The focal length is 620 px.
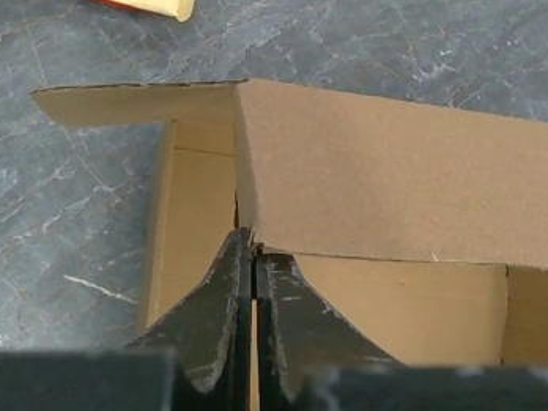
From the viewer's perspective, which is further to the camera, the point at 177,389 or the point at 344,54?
the point at 344,54

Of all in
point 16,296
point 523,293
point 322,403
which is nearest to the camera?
point 322,403

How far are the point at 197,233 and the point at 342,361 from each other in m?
0.302

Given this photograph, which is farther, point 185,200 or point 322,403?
point 185,200

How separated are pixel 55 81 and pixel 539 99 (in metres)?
0.355

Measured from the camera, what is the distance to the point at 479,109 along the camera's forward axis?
0.459 meters

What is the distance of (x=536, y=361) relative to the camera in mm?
411

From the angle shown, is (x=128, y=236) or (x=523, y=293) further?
(x=523, y=293)

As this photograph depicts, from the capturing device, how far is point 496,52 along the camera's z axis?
1.543 ft

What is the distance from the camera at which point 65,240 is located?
37.0cm

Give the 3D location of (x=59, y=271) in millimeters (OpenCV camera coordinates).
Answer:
(-128, 39, 367)

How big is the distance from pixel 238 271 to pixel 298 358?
3.9cm

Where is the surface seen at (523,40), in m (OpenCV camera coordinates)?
(0.196, -0.130, 0.479)

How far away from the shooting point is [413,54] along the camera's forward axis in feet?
1.476

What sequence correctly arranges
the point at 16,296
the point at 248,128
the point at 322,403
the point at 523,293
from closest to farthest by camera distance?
the point at 322,403, the point at 248,128, the point at 16,296, the point at 523,293

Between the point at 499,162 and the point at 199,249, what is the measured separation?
248 millimetres

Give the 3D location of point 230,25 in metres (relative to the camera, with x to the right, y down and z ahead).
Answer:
(-0.030, -0.123, 0.414)

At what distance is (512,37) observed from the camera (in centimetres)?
47.6

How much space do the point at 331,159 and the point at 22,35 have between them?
1.005 ft

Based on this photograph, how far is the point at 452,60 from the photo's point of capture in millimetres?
458

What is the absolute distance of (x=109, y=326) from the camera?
1.218 ft

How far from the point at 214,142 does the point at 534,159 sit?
9.56 inches

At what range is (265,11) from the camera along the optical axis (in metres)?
0.422
